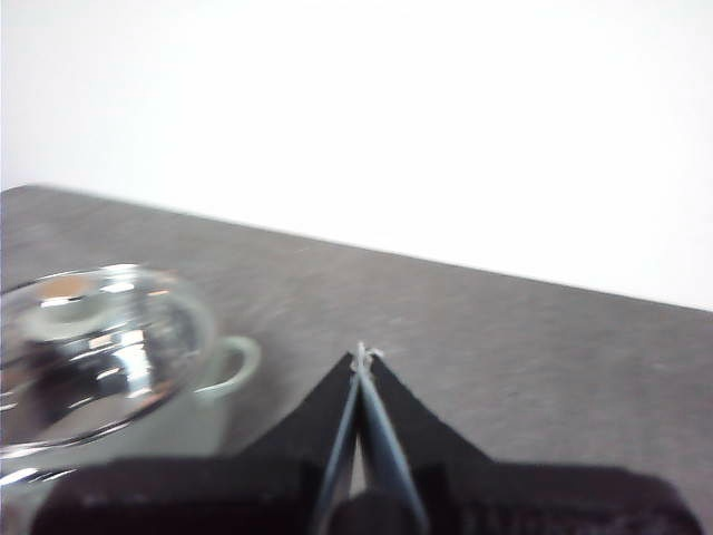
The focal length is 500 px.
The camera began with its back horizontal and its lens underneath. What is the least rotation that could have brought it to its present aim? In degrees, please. 58
